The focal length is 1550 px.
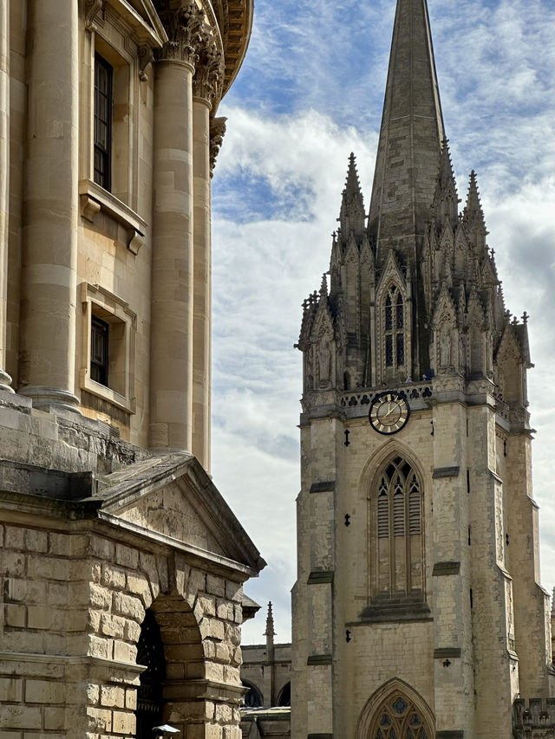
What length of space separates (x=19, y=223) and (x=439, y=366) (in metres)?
58.3

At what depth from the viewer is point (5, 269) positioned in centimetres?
2038

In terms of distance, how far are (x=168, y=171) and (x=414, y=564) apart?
55.0 m

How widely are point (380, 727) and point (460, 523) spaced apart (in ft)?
35.6

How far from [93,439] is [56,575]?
2.71m

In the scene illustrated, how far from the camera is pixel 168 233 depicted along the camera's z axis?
2525 cm

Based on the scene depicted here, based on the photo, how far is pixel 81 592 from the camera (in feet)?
62.0

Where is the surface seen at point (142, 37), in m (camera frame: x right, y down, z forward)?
(-2.16, -5.33, 24.88)

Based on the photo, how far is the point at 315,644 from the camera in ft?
252

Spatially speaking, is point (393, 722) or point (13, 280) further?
point (393, 722)

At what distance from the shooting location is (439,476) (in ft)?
251

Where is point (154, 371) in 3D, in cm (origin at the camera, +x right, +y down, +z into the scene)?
(-195, 3, 2461)

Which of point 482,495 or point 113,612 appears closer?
point 113,612

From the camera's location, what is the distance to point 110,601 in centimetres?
1941

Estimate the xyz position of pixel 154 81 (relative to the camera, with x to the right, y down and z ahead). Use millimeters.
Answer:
(-2033, -4769, 25688)

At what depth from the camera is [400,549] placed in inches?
3091

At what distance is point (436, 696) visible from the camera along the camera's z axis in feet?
240

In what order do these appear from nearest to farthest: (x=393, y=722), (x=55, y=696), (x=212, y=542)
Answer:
1. (x=55, y=696)
2. (x=212, y=542)
3. (x=393, y=722)

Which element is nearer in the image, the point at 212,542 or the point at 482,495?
the point at 212,542

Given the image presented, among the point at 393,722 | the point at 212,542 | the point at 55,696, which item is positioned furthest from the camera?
the point at 393,722

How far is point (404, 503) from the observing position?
259 feet

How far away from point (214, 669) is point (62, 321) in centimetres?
560

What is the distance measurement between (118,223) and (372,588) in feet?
186
